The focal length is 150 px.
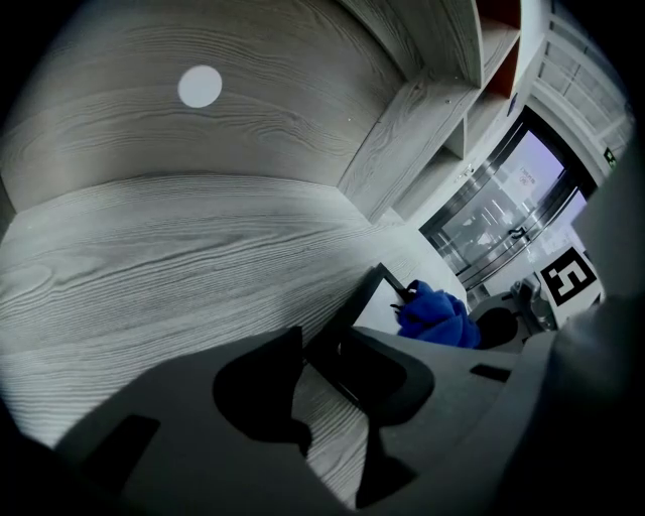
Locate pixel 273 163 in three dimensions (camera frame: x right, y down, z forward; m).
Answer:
(-0.079, -0.154, 0.221)

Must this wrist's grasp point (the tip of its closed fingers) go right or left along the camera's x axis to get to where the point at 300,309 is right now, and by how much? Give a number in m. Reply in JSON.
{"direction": "left", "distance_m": 0.025}

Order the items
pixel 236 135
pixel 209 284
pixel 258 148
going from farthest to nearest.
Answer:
pixel 258 148 → pixel 236 135 → pixel 209 284

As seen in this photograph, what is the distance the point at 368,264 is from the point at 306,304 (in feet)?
0.38

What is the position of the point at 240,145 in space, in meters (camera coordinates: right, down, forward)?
(-0.113, -0.156, 0.169)

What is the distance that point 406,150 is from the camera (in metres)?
0.22

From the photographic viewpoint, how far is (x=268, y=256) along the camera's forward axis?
0.14 meters

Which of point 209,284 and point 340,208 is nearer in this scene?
point 209,284

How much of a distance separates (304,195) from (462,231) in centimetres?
232.5

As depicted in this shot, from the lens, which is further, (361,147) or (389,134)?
(361,147)

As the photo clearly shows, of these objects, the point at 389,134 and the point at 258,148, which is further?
the point at 389,134

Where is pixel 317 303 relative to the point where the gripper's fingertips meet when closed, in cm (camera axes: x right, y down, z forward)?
(-1.1, -1.3, 1.9)

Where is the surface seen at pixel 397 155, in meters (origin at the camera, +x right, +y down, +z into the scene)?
(0.140, -0.188, 0.233)

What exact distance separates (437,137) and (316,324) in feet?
1.06

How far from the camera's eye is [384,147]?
0.807 ft

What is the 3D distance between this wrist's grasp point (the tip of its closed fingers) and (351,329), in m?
0.02

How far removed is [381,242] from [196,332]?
0.932ft

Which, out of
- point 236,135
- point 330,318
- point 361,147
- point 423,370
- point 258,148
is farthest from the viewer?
point 361,147

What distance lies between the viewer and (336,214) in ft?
0.84

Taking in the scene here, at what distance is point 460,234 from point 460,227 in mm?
95

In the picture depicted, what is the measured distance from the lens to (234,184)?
17.9 centimetres

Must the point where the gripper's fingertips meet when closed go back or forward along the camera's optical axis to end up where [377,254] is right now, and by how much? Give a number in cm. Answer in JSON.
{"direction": "forward", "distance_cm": 12.4}

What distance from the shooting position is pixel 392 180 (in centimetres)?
25.4

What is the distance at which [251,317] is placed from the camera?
0.10 metres

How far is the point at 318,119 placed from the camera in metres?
0.19

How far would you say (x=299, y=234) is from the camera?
0.18 meters

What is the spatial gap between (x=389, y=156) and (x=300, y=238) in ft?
0.79
